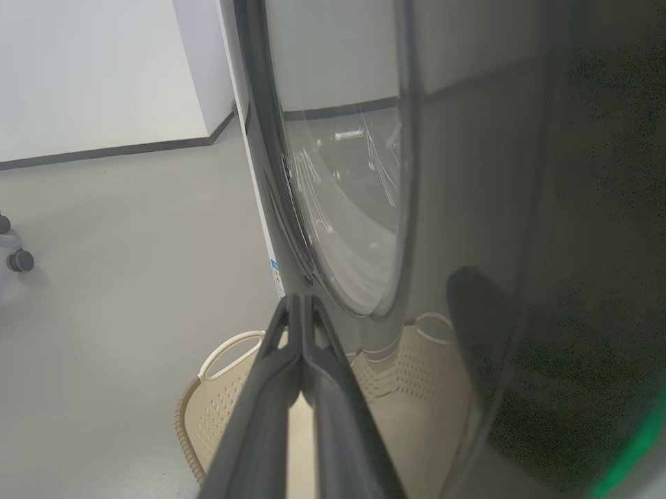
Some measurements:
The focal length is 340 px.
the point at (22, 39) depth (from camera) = 110.4 cm
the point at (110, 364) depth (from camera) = 59.2 cm
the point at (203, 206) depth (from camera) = 110.3 cm
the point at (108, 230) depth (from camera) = 100.8 cm
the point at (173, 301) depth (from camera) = 73.5 cm
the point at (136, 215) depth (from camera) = 107.5 cm
